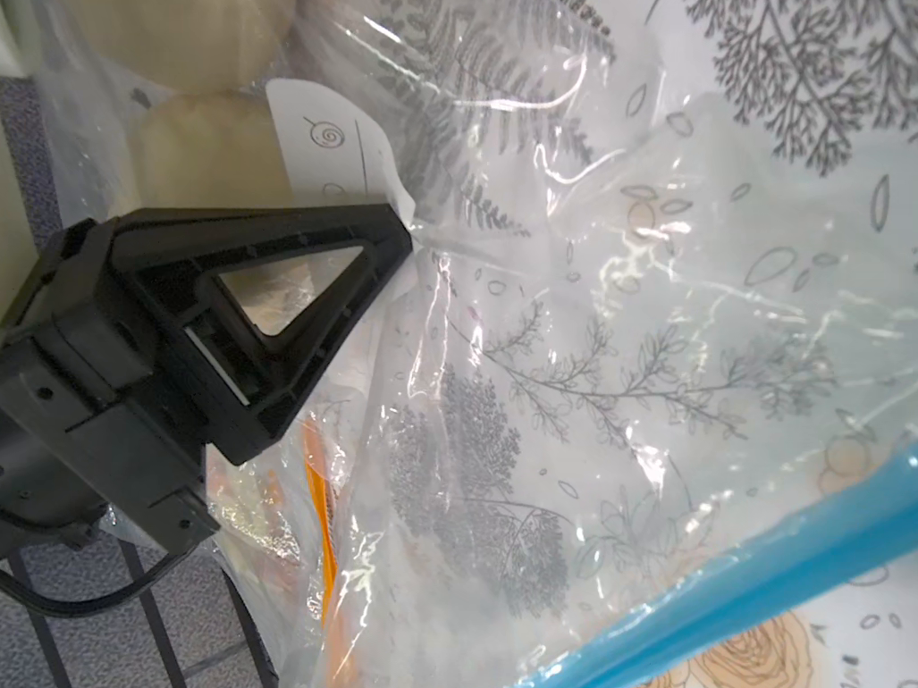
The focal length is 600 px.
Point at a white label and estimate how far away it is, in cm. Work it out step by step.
Position in the image: (335, 148)
Edges: (286, 169), (387, 138)
Apparent size = √((387 - 286)² + (169 - 138)²) = 106 px
Actual size ≈ 3.3 cm
Distance = focal length × actual size / apparent size = 600 × 3.3 / 106 = 18.7 cm
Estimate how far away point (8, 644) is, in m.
0.606
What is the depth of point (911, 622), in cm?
11.1
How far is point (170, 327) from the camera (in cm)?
16.6
